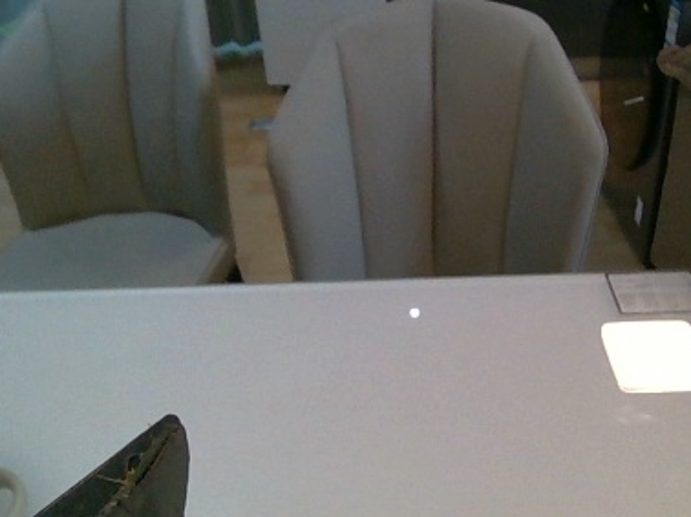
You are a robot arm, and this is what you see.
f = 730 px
Operator: Distance of the spot at pixel 551,481 from the lens? Tell me briefly.
Robot: Around 20.9 inches.
Operator: I want to know how far the spot at pixel 141,512 is from the spot at pixel 580,187. Tell me briefly.
Robot: About 37.7 inches.
Operator: What's the range from the camera to the spot at pixel 201,417? Tell me briefly.
Robot: Close to 24.7 inches.
Operator: Which lies at the greater depth: the spot at pixel 375,495 or the spot at pixel 580,187? Answer in a sentence.
Robot: The spot at pixel 580,187 is farther.
Operator: What's the camera's distance to the spot at pixel 370,42? Tell me briefly.
Robot: Looks like 40.1 inches.
Operator: What's the straight distance from the spot at pixel 201,417 over to the spot at pixel 375,495? Tell me briefly.
Robot: Straight line: 6.9 inches.
Operator: distance between the spot at pixel 551,481 and the spot at pixel 295,227? Tell me briefly.
Robot: About 23.4 inches, straight-line.
Operator: Now determine: the spot at pixel 295,227 or the spot at pixel 141,512, which is farther from the camera? Answer in a sentence.
Robot: I think the spot at pixel 295,227.
